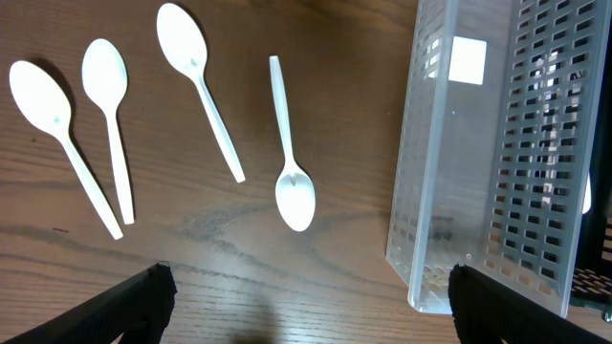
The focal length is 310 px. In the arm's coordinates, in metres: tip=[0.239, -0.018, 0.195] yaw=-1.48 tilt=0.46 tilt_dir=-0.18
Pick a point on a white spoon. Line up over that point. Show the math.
White spoon: at (296, 199)
Spot straight below the gripper: (279, 205)
Gap right in the picture ≈ 0.018 m
Gap up in the picture ≈ 0.006 m
Picture right, in the arm's axes = (cos(yaw), sin(yaw)) = (cos(-1.48), sin(-1.48)) = (0.091, -0.996)
Picture up, in the arm's axes = (-sin(yaw), cos(yaw)) = (0.996, 0.091)
Move = gap right × picture right + gap up × picture up = 0.018 × (0.091, -0.996) + 0.006 × (0.996, 0.091) = (0.008, -0.017) m
New position = tip + move = (0.239, -0.018) + (0.008, -0.017) = (0.247, -0.035) m
Length of the move = √(0.008² + (-0.017)²) = 0.019 m
Lined up before moving (within 0.02 m)? 0.019 < 0.02, so yes
